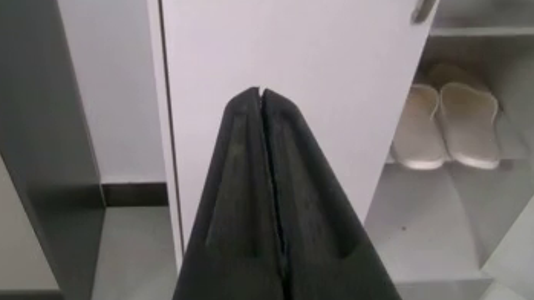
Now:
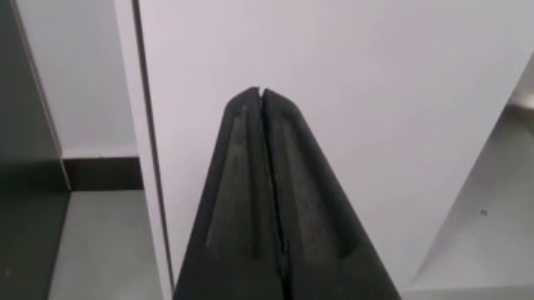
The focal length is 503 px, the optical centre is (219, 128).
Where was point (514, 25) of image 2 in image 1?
[382, 131]
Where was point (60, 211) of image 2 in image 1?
[99, 222]
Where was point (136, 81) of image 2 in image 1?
[168, 157]
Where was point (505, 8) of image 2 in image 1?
[374, 123]
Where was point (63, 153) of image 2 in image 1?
[102, 179]
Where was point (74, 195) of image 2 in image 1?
[108, 210]
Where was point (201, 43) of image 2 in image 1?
[206, 138]
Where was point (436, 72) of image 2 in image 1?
[342, 153]
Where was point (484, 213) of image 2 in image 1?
[403, 229]
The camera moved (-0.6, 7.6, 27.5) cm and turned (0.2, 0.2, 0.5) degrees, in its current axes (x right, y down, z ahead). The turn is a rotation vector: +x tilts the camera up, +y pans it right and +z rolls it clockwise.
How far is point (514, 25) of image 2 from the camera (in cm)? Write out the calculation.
Same point in image 1: (382, 131)
Lens distortion: small
With the camera's turn undone = (382, 131) rotated by (-0.2, -0.2, -0.5) degrees = (380, 131)
Shift in x = 380 − 514 = -134 px
Pixels from centre = 380 − 219 = 161 px
Depth = (focal length × move right − pixels from centre × move ahead) ÷ shift = (503 × (-0.6) − 161 × 27.5) ÷ (-134) = (-301.8 − 4427.5) ÷ (-134) = -4729.3 ÷ (-134) = 35.3 cm
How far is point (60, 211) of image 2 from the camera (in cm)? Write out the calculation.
Same point in image 1: (99, 222)
Lens distortion: small
With the camera's turn undone = (99, 222) rotated by (-0.2, -0.2, -0.5) degrees = (98, 225)
Shift in x = 98 − 60 = 38 px
Pixels from centre = 98 − 219 = -121 px
Depth = (focal length × move right − pixels from centre × move ahead) ÷ shift = (503 × (-0.6) − (-121) × 27.5) ÷ 38 = (-301.8 − (-3327.5)) ÷ 38 = 3025.7 ÷ 38 = 79.6 cm
